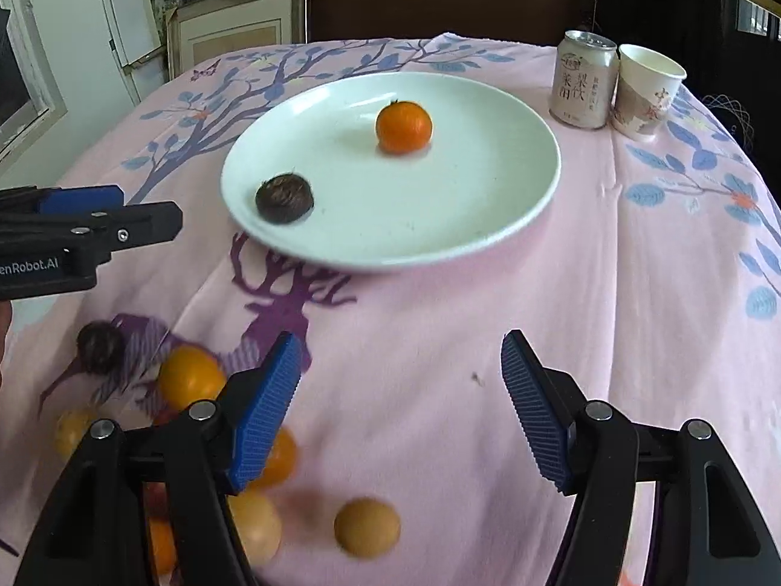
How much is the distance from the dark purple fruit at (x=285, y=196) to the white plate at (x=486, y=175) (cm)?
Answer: roughly 15.0 cm
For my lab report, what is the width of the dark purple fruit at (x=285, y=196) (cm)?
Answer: roughly 3.8 cm
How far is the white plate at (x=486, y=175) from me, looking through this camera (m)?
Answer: roughly 0.280 m
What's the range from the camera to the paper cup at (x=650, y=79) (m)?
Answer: roughly 0.260 m
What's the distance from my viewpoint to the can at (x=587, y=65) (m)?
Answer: roughly 0.286 m
